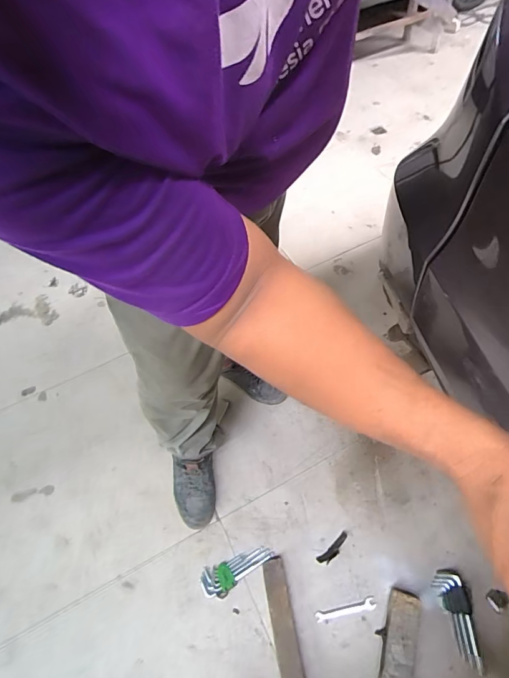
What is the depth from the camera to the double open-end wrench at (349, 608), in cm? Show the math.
Edge pixels: (315, 619), (376, 602)
Real size parallel to the image plane ≈ 13.8 cm
Size in pixels = √((376 − 315)² + (619 − 602)²) = 63 px
Focal length ≈ 370 px
Distance from the camera = focal length × real size ÷ size in pixels = 370 × 13.8 ÷ 63 = 81.0 cm
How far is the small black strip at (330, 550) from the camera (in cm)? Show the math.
Edge pixels: (317, 562), (347, 533)
Real size parallel to the image plane ≈ 9.8 cm
Size in pixels = √((347 − 317)² + (562 − 533)²) = 42 px
Distance from the camera = focal length × real size ÷ size in pixels = 370 × 9.8 ÷ 42 = 86.3 cm
